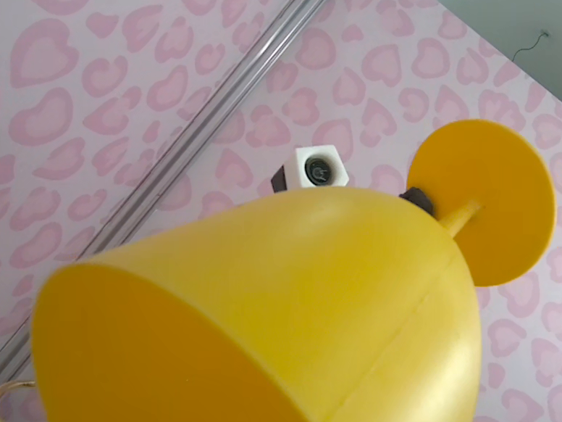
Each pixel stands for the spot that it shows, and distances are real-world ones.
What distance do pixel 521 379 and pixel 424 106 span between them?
46.5 cm

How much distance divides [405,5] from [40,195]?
0.62 meters

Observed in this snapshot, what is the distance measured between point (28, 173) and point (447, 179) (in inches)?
22.86

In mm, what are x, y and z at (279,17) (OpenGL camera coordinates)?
(8, 306, -854)

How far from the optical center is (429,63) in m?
0.83

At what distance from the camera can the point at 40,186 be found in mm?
704

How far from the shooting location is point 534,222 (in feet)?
0.64

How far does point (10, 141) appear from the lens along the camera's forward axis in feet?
2.04

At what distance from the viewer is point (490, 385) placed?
2.425ft

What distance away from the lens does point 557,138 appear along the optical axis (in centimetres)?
76.7

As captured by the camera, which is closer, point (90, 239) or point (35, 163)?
point (35, 163)

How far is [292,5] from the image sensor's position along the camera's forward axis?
0.85 metres

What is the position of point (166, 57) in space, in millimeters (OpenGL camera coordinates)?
(-142, 195, -724)

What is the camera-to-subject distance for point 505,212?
0.664 feet

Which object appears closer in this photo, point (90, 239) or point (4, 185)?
point (4, 185)

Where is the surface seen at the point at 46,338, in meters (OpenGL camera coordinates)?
(-0.044, -0.024, -0.114)

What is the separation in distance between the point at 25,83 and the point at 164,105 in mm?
216

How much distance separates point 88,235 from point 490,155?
0.74 m

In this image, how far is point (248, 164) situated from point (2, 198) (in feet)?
1.08

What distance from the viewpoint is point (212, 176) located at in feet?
2.87
